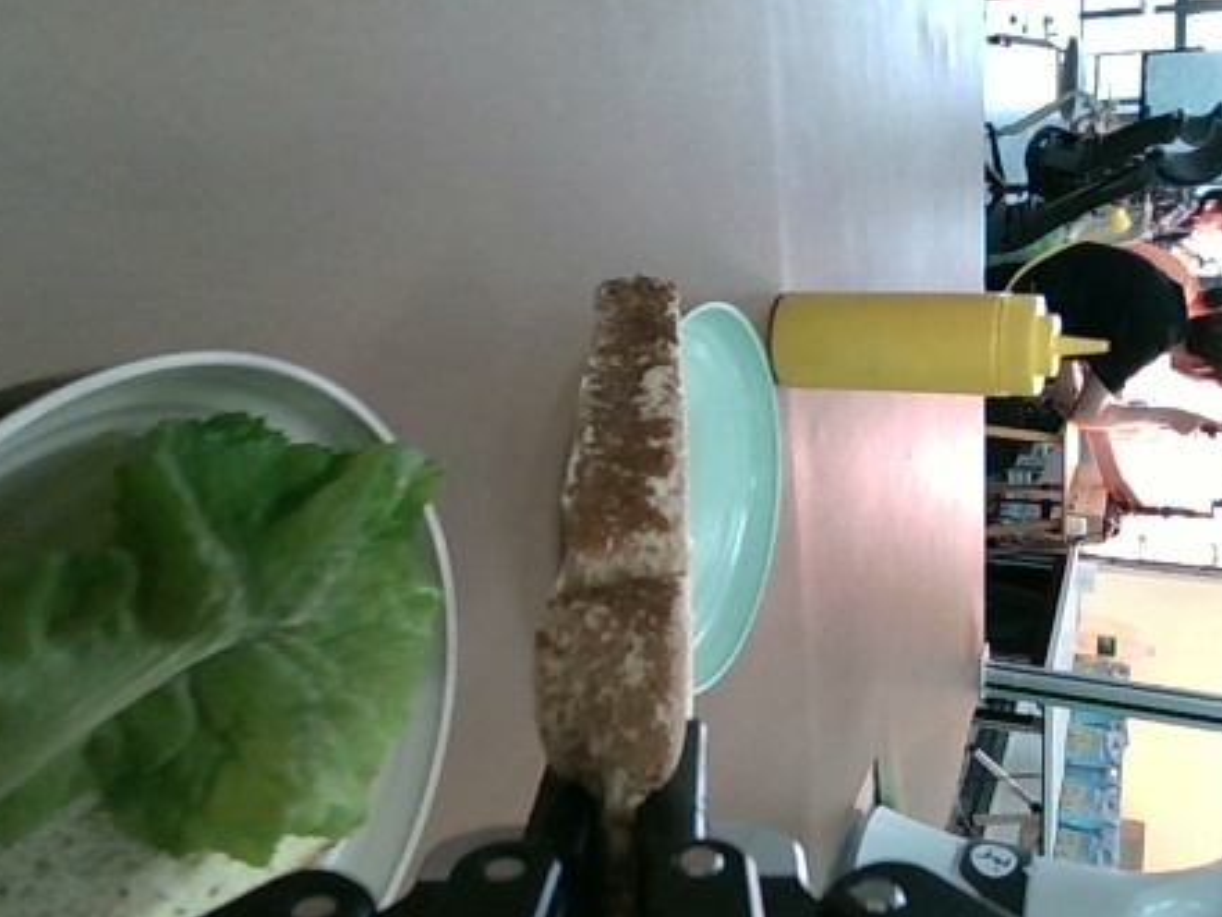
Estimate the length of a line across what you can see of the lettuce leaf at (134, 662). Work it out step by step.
Actual span ~ 9.2 cm
Edges: (124, 464), (144, 840)
Span in pixels = sqrt((144 - 124)**2 + (840 - 464)**2) = 377 px
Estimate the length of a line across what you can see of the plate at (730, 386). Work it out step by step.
Actual span ~ 19.3 cm
Edges: (727, 305), (739, 645)
Span in pixels = sqrt((739 - 727)**2 + (645 - 305)**2) = 340 px
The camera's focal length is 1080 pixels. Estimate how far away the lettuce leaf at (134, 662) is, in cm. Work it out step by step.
Distance from the camera = focal length * actual span / span in pixels = 1080 * 9.2 / 377 = 26.4 cm
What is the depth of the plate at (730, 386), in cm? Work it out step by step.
Distance from the camera = focal length * actual span / span in pixels = 1080 * 19.3 / 340 = 61.3 cm
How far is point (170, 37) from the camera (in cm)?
28.2
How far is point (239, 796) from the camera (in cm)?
26.4
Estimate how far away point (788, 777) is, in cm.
78.4
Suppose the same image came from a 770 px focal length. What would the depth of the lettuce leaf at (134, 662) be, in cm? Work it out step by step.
Distance from the camera = focal length * actual span / span in pixels = 770 * 9.2 / 377 = 18.8 cm
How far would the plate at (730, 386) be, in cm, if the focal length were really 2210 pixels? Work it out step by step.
Distance from the camera = focal length * actual span / span in pixels = 2210 * 19.3 / 340 = 125.5 cm
